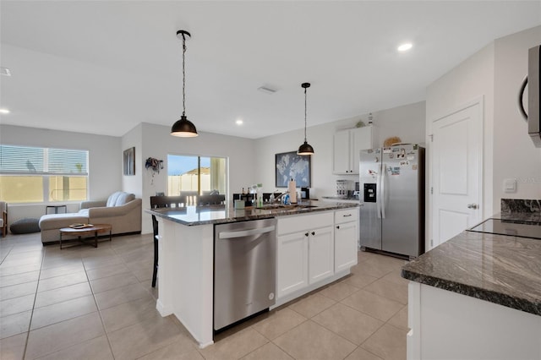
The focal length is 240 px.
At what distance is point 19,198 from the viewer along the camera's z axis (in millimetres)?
6000

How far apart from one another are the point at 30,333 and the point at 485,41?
4825mm

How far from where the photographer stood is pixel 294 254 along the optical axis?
2381mm

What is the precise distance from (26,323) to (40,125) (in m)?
5.65

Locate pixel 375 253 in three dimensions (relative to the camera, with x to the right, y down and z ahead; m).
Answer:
(1.82, 1.26, 4.19)

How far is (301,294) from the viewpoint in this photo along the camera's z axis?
102 inches

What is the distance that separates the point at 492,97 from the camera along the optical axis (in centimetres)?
238

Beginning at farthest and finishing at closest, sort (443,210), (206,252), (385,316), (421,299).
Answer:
(443,210), (385,316), (206,252), (421,299)

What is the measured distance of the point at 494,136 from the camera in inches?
93.1

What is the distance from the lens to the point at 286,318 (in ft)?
7.15

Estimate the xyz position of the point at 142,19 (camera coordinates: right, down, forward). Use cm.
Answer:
(-107, -133, 202)

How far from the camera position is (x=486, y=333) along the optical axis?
0.62 m

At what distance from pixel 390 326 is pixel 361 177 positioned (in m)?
2.66

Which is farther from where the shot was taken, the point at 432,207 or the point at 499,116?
the point at 432,207

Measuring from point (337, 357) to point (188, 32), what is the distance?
2.89 metres

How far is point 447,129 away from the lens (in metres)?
3.06

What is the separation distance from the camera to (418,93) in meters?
3.71

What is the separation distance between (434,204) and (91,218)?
6.23 m

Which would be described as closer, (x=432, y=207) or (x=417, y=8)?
(x=417, y=8)

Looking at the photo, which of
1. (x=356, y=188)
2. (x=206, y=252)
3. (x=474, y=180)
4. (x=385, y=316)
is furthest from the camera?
(x=356, y=188)

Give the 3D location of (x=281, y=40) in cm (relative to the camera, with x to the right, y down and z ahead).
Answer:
(10, -134, 234)

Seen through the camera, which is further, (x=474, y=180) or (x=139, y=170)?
(x=139, y=170)

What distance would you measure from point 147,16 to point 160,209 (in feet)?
5.70
